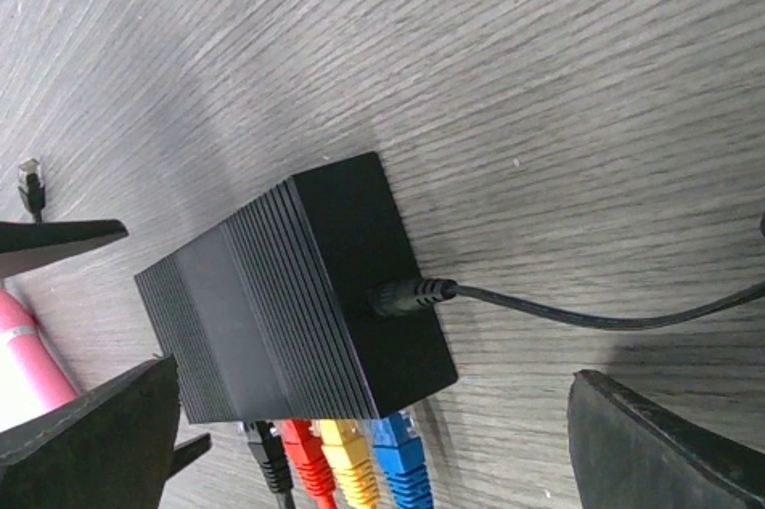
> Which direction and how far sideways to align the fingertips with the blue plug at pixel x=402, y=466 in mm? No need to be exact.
right by 9
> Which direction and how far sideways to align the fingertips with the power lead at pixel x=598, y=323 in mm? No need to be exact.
right by 49
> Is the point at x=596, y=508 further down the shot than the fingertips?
yes
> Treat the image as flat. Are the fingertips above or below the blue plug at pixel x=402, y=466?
above
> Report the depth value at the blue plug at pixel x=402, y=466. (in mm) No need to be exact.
192
